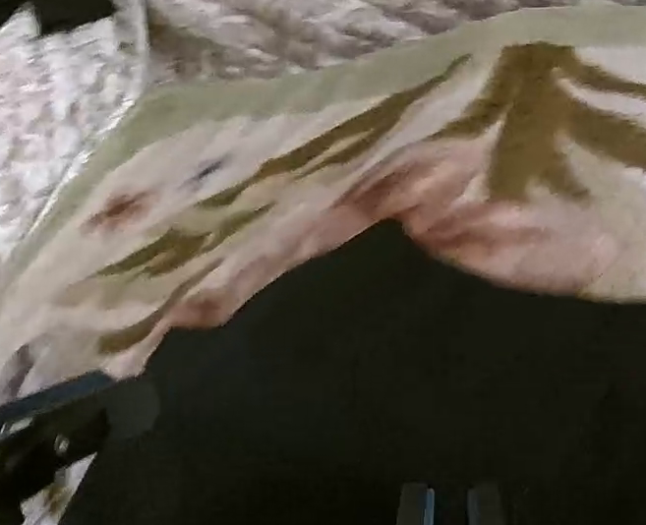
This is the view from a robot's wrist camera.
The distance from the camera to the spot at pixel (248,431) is 19cm.
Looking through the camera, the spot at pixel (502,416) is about 15cm away.
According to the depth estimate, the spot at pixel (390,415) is 17cm from the camera.
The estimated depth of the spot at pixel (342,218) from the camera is 27cm.
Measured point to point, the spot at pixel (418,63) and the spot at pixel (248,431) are 29cm apart.
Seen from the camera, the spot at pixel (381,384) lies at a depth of 18cm.
